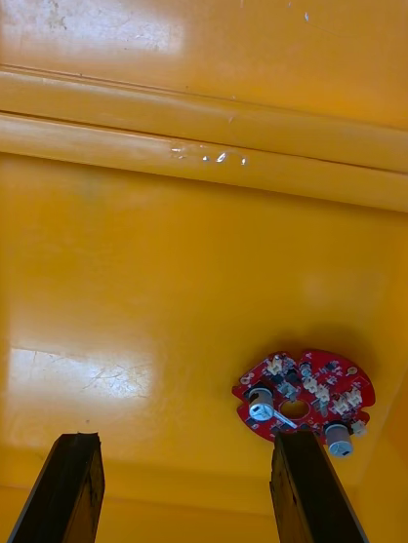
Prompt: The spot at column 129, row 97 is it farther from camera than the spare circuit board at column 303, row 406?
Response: No

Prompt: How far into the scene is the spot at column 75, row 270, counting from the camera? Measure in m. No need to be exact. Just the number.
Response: 0.24

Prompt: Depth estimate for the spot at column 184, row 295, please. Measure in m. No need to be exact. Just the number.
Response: 0.25

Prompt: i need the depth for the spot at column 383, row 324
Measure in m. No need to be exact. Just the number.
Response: 0.26

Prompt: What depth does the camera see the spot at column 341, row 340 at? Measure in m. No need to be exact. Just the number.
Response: 0.26

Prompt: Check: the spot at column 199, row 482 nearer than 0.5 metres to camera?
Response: Yes

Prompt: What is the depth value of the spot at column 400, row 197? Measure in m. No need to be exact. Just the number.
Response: 0.16

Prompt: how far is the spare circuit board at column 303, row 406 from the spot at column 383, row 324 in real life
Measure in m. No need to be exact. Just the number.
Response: 0.08

